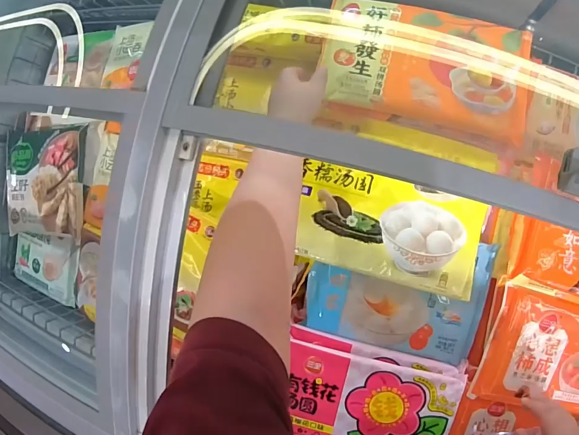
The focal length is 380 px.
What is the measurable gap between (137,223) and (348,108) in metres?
0.326

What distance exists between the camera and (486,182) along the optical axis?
0.772 ft

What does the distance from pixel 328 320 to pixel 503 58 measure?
0.426 meters

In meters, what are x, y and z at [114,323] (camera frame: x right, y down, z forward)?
(-0.160, 0.089, 0.303)

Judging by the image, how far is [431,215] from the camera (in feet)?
1.463

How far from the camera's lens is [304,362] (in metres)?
0.484

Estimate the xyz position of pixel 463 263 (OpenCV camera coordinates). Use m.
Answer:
(0.213, 0.056, 0.427)

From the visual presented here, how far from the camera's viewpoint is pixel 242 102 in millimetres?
590

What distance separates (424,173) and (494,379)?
0.327 meters

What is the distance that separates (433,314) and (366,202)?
0.178m

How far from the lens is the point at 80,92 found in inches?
12.42

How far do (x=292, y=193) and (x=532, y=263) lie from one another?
29.9 cm

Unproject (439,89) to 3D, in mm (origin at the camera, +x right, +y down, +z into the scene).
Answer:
(178, -161, 421)

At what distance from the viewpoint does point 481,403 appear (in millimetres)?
420

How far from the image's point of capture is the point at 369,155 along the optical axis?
25.9 centimetres

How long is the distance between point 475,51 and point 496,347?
381 mm

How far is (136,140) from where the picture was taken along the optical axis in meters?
0.291

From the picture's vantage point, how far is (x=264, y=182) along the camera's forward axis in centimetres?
31.4
